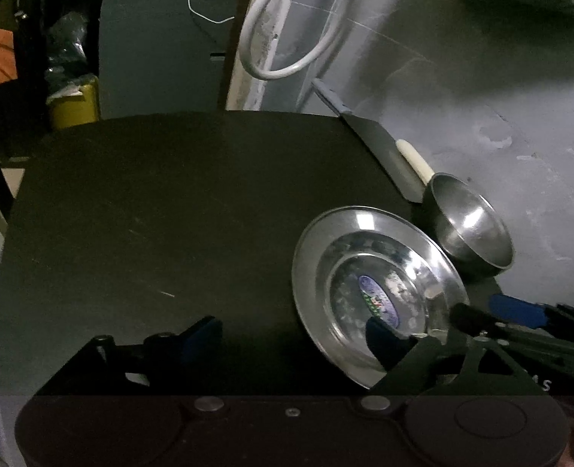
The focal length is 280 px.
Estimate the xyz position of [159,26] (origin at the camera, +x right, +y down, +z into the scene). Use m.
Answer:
(-0.373, -0.610, 0.605)

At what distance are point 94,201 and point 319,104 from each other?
469 mm

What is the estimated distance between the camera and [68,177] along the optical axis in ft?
0.641

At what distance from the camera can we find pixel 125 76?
0.688 m

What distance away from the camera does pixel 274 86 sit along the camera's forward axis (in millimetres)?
556

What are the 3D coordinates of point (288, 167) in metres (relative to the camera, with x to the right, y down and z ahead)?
(0.001, -0.066, 0.278)

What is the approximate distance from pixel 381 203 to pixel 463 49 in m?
0.240

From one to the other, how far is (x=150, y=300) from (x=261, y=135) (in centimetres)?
21.2

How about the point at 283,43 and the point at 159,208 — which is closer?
the point at 159,208

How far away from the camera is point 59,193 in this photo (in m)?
0.183

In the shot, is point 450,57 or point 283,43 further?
point 283,43

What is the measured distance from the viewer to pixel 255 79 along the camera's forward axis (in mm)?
541

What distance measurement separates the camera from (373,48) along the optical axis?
38.1 centimetres

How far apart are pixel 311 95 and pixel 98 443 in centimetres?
62.4

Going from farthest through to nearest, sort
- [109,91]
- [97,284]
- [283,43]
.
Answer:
[109,91] > [283,43] > [97,284]

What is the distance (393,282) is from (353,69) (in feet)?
1.300

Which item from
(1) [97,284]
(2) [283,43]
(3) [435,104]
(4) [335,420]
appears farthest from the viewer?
(2) [283,43]

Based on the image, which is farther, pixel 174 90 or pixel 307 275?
pixel 174 90

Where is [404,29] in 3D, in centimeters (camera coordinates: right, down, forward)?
(17.2, -31.0, 31.9)

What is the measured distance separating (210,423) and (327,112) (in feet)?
1.799

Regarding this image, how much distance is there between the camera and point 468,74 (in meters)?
0.258

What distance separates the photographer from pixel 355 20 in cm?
39.6

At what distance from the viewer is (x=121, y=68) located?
0.659 meters
